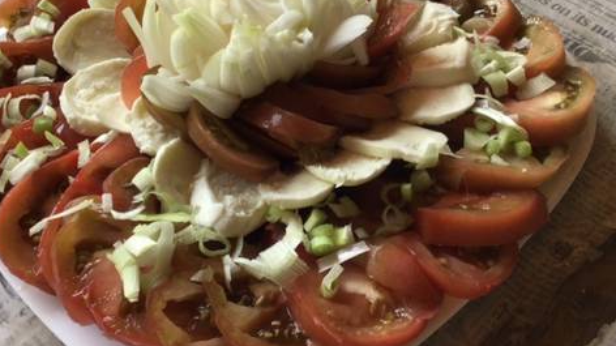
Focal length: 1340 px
Query: What is the longest measurement of the mozzarella slice at (398, 142) (centimetres)? A rough figure will do.
Result: around 4 cm
Query: What is the real-world size of the red tomato slice at (81, 189) at its longest (centimetres)? A rough figure will do.
Result: around 7 cm
Query: How long would a straight line from the dark tomato slice at (28, 216) to the salad on plate at (255, 136) be (centimetres)? A rough figure will do.
Result: around 11 cm
